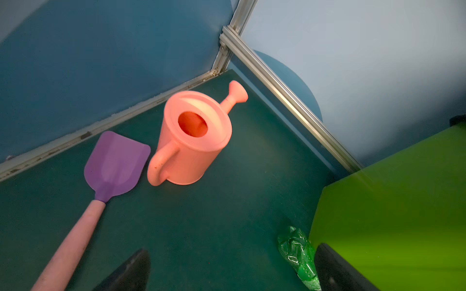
you're the gripper. is the purple shovel @ (117,164) less than 48 centimeters from your fingertips?
(1) No
(2) Yes
(2)
